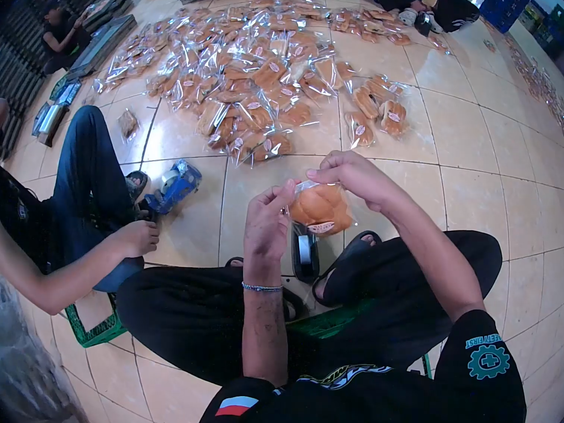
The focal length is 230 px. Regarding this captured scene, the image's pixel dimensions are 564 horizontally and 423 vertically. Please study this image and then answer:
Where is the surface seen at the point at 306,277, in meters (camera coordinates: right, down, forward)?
(0.065, 0.176, 0.597)

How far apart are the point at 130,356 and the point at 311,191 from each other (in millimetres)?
980

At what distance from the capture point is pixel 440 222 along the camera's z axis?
68.0cm

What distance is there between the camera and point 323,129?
2.553 ft

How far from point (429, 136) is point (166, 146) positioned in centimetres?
105.9

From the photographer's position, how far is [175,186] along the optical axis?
705 millimetres

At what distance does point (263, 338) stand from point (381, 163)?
0.679 metres

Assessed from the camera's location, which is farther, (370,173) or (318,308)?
(318,308)

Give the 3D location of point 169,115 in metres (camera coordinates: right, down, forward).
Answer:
(-0.484, -0.404, 0.831)

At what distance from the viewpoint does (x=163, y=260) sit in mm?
669

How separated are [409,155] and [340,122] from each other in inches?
11.48

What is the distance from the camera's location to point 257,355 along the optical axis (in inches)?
12.08

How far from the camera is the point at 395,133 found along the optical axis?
71.9 centimetres

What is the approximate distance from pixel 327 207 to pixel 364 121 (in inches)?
22.51

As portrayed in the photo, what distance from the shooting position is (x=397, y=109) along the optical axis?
713 millimetres

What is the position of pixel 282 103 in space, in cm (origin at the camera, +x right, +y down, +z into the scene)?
(-0.4, -39.2, 76.8)

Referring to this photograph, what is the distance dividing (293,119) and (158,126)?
577 millimetres

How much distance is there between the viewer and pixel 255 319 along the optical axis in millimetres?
320

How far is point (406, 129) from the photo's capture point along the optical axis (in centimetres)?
73.9
